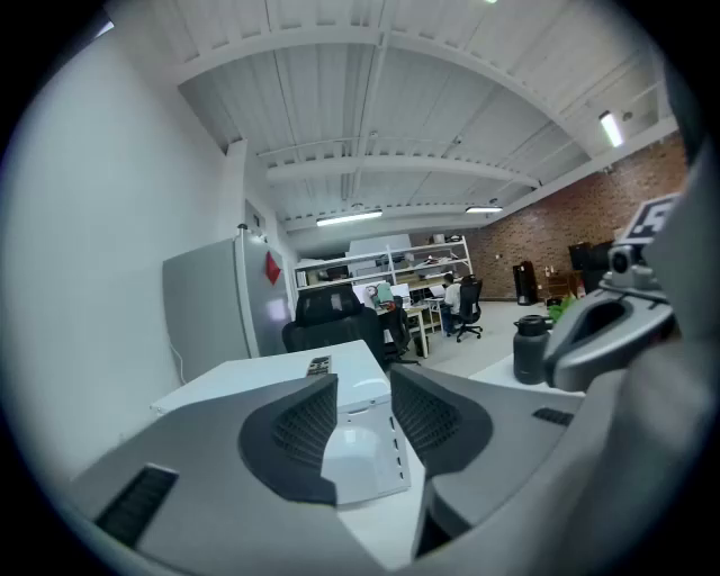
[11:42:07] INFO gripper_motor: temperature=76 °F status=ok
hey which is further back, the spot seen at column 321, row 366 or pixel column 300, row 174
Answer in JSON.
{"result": "pixel column 300, row 174"}

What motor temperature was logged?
76 °F

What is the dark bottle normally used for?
Holding drinks

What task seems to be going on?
Handling a white object with a gripper

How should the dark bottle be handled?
Grip it firmly around the body and keep it upright so it doesn't spill.

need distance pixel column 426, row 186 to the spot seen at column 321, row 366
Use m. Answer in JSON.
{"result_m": 3.60}

